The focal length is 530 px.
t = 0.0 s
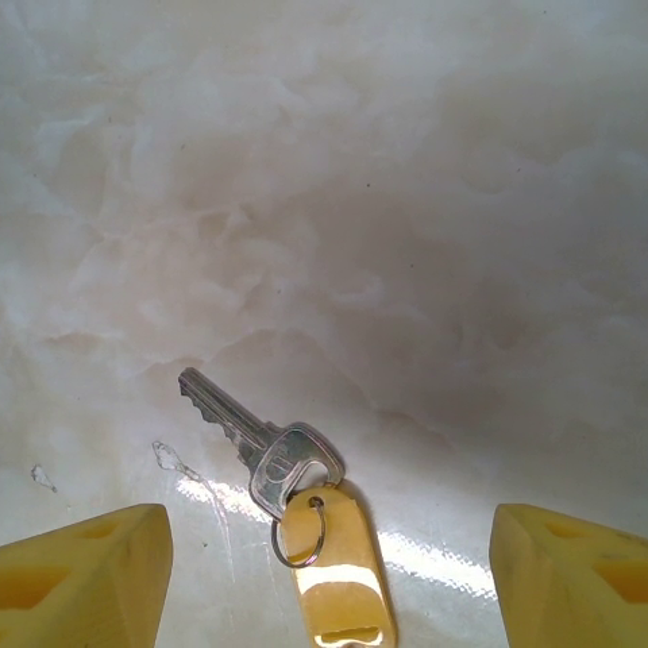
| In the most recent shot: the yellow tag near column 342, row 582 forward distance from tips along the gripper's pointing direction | 0.022 metres |
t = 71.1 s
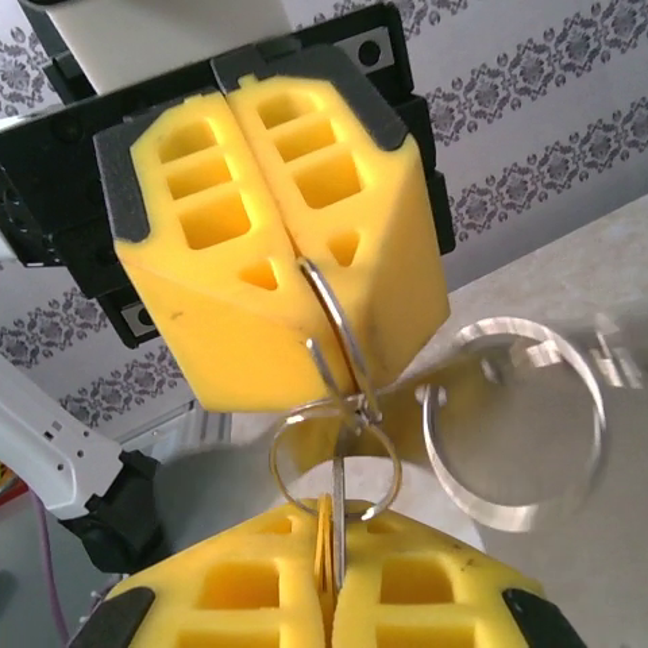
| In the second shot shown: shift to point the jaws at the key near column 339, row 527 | right 0.001 metres, then up 0.013 metres |
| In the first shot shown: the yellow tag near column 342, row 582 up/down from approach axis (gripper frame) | down 0.041 metres |
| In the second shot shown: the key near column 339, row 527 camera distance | 0.077 metres |
